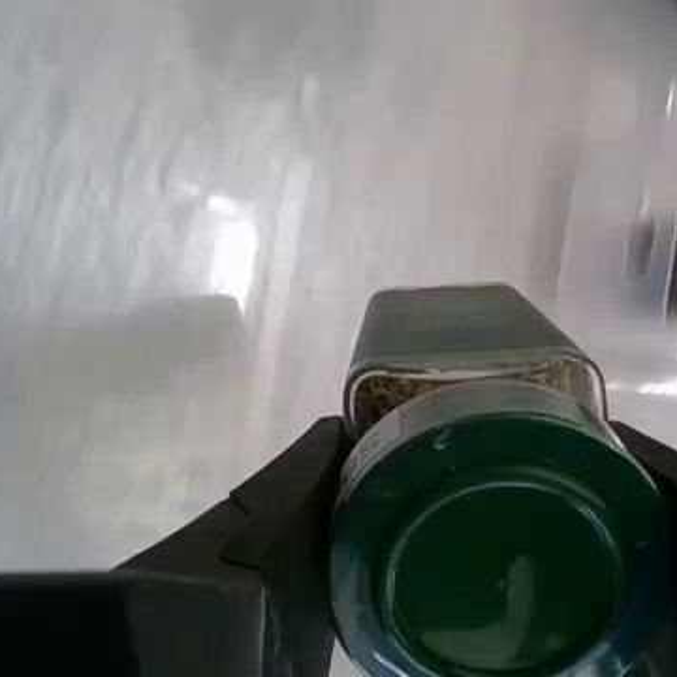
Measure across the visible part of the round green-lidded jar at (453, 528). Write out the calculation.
True size ~ 4.2 cm
Endpoints: (333, 528), (664, 528)
Apparent size = 664 - 333 = 331 px
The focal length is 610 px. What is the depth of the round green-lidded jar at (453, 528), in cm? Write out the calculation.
Distance = focal length * true size / apparent size = 610 * 4.2 / 331 = 7.7 cm
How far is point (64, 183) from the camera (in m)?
0.229
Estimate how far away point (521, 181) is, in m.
0.359
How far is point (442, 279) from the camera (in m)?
0.329
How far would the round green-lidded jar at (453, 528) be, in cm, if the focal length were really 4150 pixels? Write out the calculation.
Distance = focal length * true size / apparent size = 4150 * 4.2 / 331 = 52.7 cm
